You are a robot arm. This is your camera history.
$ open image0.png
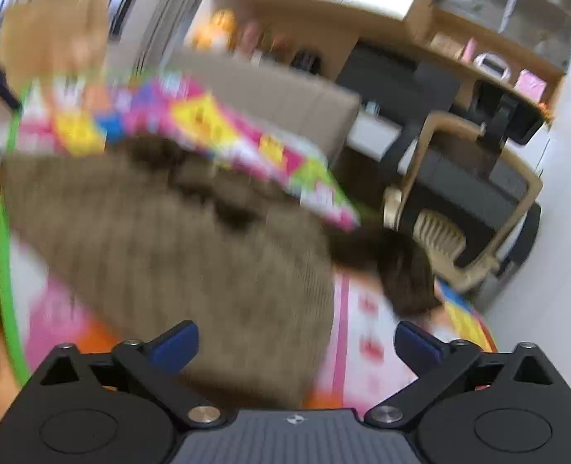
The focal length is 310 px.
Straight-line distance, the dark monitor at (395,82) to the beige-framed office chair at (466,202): 99.4cm.
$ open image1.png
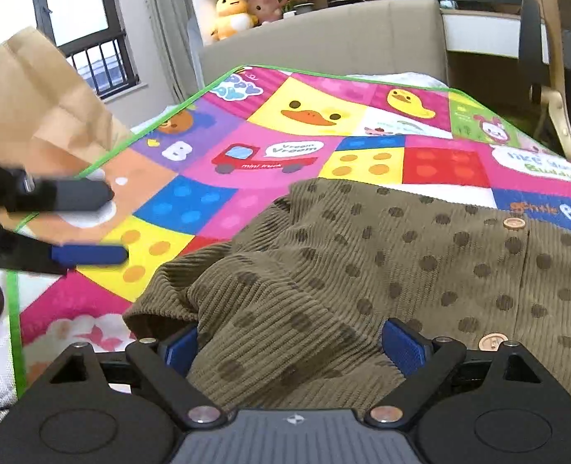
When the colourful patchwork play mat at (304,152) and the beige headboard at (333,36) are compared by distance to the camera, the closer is the colourful patchwork play mat.
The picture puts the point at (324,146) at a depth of 44.0cm.
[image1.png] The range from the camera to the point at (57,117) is 31.7cm.
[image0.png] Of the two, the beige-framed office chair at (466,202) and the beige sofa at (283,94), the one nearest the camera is the beige-framed office chair.
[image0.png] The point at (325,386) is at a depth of 21.4cm.
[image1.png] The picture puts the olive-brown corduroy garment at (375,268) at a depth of 17.0cm.
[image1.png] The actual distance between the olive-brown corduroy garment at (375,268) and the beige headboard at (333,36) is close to 124.1cm.
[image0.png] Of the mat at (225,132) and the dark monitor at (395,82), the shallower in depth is the mat.
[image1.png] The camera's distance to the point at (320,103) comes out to 60.1cm.
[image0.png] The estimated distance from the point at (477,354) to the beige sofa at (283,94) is 156.5cm.
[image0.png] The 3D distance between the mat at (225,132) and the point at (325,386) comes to 82.4cm.
